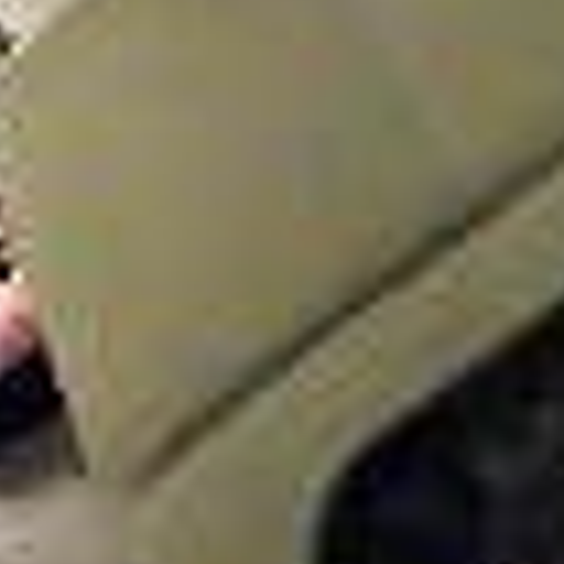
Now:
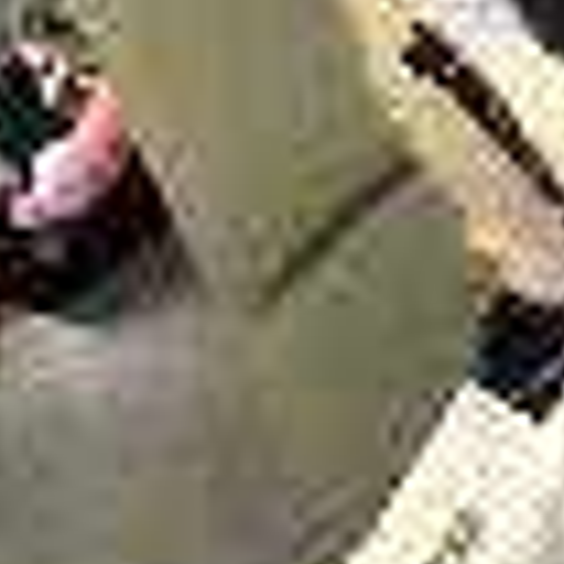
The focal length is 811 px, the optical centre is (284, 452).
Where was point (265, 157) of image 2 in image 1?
[163, 348]
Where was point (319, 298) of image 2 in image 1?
[201, 487]
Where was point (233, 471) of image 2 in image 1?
out of view
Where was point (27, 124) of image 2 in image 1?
out of view
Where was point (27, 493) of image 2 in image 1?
out of view
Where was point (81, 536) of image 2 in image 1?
out of view
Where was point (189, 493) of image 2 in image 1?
out of view
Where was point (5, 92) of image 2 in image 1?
out of view
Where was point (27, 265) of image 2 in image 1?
out of view
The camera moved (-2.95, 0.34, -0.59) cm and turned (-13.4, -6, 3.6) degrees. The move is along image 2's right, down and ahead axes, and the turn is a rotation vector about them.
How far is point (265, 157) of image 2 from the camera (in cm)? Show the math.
Match in image 1: (163, 348)
Lens distortion: too large to triangulate
Depth ≈ 54.8 cm
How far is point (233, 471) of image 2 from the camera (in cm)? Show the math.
Match in image 1: out of view, so can't triangulate
Depth ≈ 112.9 cm
